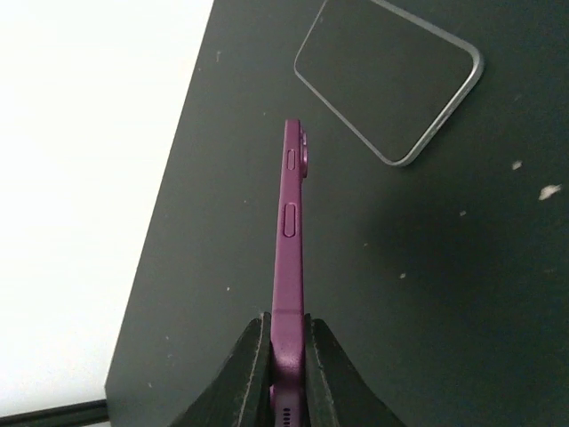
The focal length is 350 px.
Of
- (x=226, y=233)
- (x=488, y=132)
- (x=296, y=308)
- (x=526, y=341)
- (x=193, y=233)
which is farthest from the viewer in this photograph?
(x=193, y=233)

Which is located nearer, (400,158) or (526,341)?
(526,341)

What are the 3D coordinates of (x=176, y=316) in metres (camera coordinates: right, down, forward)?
(-0.135, 0.124, 0.433)

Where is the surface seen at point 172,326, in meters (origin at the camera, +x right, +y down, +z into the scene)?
(-0.141, 0.139, 0.436)

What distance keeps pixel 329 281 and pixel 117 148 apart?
396mm

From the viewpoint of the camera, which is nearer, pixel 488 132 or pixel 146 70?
pixel 488 132

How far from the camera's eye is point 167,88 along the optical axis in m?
0.494

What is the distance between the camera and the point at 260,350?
7.5 cm

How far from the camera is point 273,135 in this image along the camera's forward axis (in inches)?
12.39

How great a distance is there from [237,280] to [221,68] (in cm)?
26.0

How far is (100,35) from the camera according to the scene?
16.74 inches

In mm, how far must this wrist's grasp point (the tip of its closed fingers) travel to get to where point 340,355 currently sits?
26

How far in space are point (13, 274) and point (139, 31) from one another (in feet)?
1.246

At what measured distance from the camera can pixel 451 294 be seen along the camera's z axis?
0.565 feet

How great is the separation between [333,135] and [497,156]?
11.5 centimetres

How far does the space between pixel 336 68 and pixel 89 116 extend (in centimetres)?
36.2

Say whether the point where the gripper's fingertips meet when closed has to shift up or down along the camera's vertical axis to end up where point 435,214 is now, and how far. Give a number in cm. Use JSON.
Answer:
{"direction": "up", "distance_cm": 3.4}

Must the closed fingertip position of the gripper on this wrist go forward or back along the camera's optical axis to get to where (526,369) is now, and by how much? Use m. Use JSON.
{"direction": "forward", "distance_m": 0.048}

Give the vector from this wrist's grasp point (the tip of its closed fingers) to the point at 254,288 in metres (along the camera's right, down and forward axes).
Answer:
(-0.027, 0.030, 0.210)

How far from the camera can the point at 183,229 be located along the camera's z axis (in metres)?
0.449

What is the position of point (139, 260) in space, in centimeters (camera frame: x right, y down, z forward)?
(-24.6, 7.4, 58.5)

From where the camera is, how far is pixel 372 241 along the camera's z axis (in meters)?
0.214

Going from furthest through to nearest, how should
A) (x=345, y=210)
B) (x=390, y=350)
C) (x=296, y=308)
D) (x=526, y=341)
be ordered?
1. (x=345, y=210)
2. (x=390, y=350)
3. (x=526, y=341)
4. (x=296, y=308)

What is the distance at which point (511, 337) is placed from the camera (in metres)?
0.149

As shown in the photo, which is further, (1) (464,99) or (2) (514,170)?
(1) (464,99)

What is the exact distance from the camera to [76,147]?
1.523 feet

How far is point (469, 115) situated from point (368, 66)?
0.079 m
